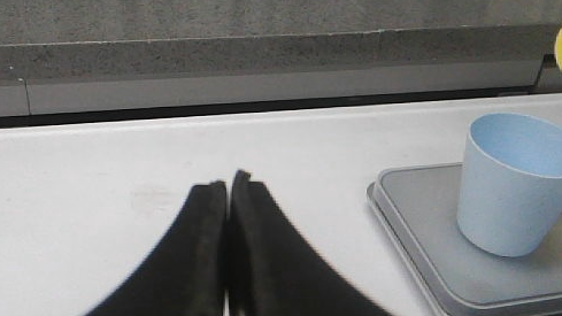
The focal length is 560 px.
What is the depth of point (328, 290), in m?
0.077
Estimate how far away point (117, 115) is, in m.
0.609
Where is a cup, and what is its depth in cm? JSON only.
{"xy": [516, 215], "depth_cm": 37.7}
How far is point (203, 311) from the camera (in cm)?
7.5
